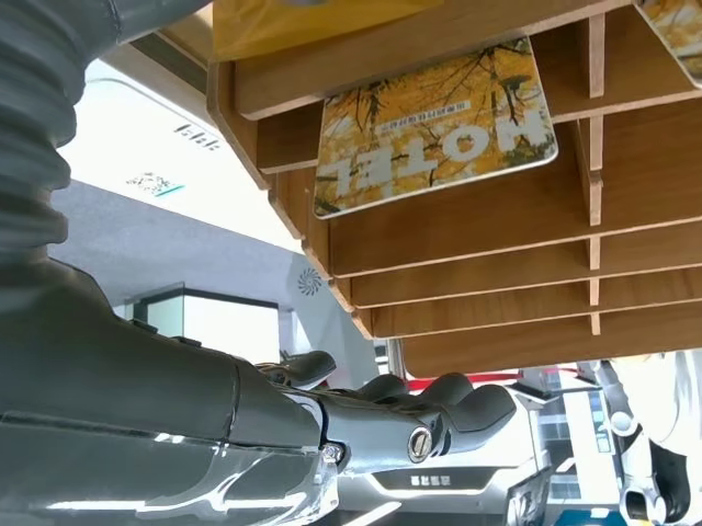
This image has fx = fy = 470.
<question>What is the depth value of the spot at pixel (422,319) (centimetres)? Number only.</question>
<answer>23.2</answer>
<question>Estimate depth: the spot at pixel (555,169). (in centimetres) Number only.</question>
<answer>17.4</answer>
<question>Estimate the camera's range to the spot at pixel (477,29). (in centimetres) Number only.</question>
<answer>11.5</answer>
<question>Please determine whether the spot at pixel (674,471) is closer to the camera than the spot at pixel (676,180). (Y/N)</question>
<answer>N.</answer>
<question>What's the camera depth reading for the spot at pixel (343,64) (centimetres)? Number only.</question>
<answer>12.9</answer>
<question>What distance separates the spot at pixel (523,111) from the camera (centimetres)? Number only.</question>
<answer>10.1</answer>
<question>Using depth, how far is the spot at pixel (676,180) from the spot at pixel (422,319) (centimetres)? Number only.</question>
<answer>12.3</answer>
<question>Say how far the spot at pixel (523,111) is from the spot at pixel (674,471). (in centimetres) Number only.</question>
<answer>213.4</answer>
